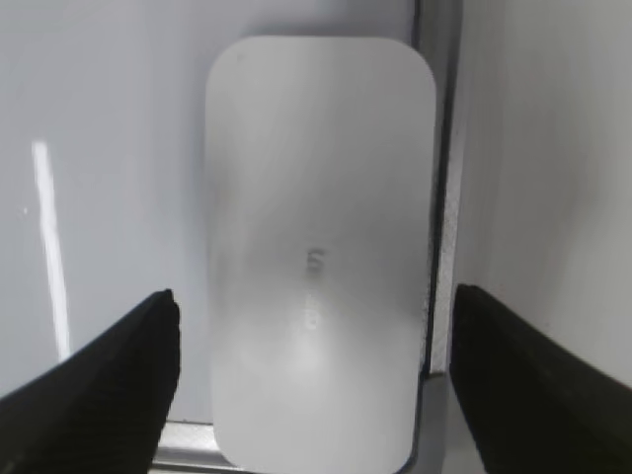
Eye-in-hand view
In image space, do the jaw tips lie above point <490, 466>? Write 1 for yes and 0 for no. 1
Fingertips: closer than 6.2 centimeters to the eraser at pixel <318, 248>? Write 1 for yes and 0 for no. 1
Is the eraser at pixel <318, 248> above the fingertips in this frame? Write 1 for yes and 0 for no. 1
